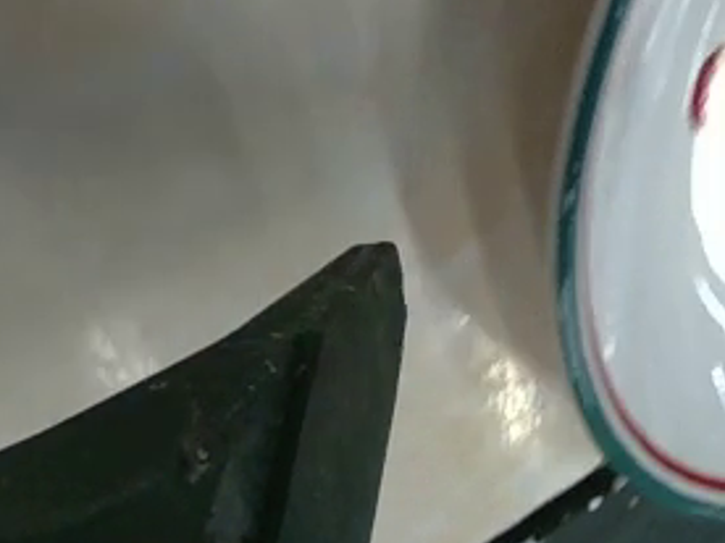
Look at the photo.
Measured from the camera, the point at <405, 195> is 0.17 metres away.
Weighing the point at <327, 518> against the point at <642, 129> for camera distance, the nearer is the point at <327, 518>.
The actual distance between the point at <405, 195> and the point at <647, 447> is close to 0.07 metres.
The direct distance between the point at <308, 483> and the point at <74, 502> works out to 0.04 metres.
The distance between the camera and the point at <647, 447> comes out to 0.20 metres.
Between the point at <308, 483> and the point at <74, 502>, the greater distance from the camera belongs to the point at <308, 483>.
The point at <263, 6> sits 0.15 metres from the camera.
